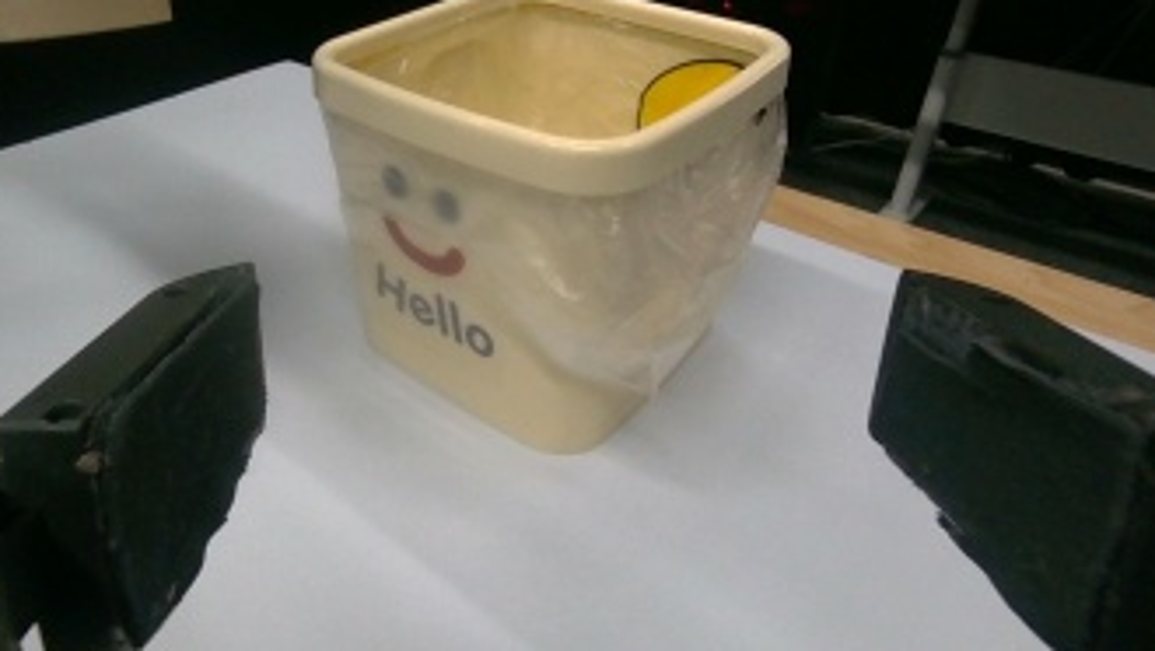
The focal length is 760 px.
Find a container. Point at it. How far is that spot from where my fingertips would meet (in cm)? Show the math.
Where the fingertips would meet: pixel (552, 316), depth ≈ 11.2 cm
Container: pixel (540, 204), depth ≈ 25.4 cm
Ahead = object depth - fingertip depth = 25.4 - 11.2 = 14.2 cm
Right of the fingertips ≈ 0.7 cm
Down from the fingertips ≈ -2.9 cm
Distance = √(ahead² + right² + down²) = √(14.2² + 0.7² + (-2.9)²) = 14.5 cm
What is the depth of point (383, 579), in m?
0.275
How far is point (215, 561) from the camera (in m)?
0.280
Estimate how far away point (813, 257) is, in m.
0.457
